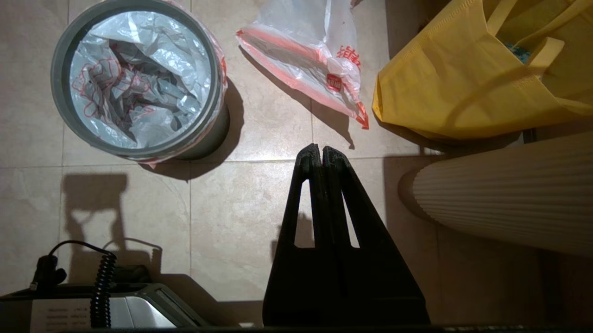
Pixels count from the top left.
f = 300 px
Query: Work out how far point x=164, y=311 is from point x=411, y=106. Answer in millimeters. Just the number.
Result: 598
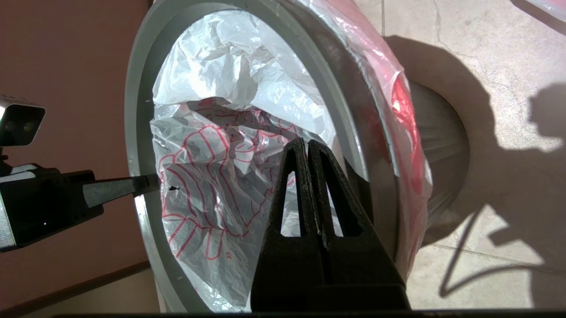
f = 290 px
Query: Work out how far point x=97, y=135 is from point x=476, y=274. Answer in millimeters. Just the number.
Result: 787
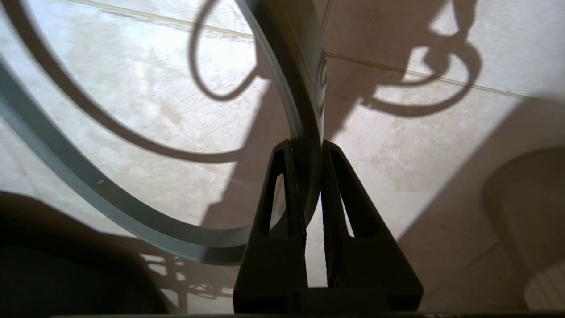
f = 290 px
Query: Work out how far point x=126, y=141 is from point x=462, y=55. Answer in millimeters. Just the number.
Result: 313
